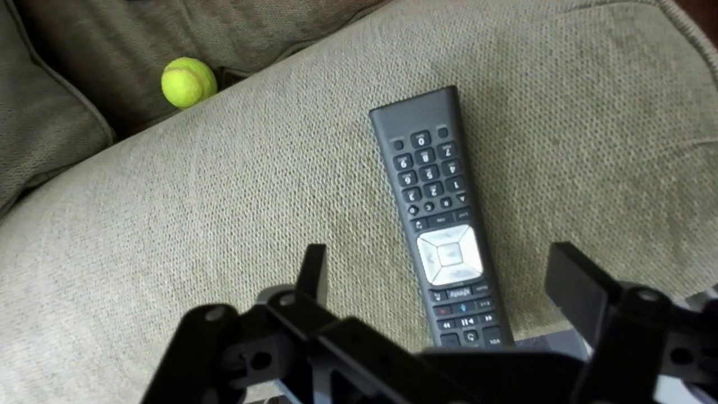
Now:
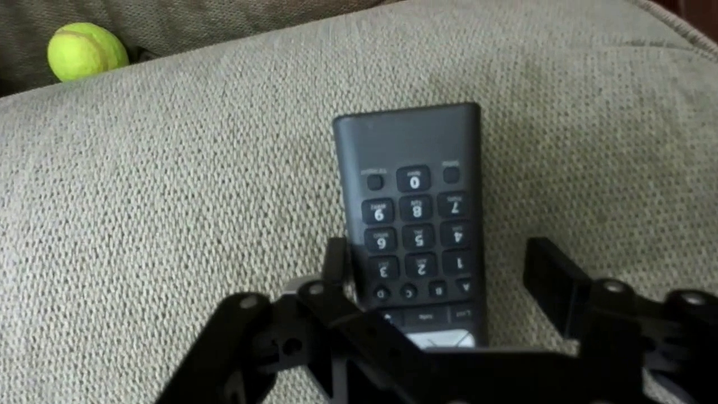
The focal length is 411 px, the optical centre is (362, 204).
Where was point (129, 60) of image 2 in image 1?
[216, 79]
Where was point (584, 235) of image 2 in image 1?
[546, 155]
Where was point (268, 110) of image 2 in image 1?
[329, 108]
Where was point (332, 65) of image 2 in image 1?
[365, 68]
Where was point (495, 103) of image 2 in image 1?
[476, 75]
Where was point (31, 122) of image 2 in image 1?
[183, 142]
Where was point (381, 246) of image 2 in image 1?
[408, 182]
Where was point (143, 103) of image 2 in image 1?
[248, 117]
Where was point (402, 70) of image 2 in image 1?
[412, 63]
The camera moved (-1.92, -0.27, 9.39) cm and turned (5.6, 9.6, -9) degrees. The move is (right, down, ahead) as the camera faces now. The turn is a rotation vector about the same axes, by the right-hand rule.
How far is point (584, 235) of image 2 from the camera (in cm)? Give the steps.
In image 1: (546, 155)
Lens distortion: small
Corrected for the turn = (546, 155) rotated by (-5.6, -9.6, 9) degrees = (470, 219)
Parallax in x = 470 − 584 = -114 px
Pixels from centre = 470 − 362 = 108 px
Depth = (focal length × move right − pixels from centre × move ahead) / parallax = (411 × (-1.92) − 108 × 9.39) / (-114) = (-789.12 − 1014.12) / (-114) = -1803.24 / (-114) = 15.8 cm
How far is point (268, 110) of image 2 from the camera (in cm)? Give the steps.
In image 1: (329, 108)
Lens distortion: small
Corrected for the turn = (329, 108) rotated by (-5.6, -9.6, 9) degrees = (272, 138)
Parallax in y = 138 − 110 = 28 px
Pixels from centre = 138 − 204 = -66 px
Depth = (focal length × move down − pixels from centre × move ahead) / parallax = (411 × (-0.27) − (-66) × 9.39) / 28 = (-110.97 − (-619.74)) / 28 = 508.77 / 28 = 18.2 cm
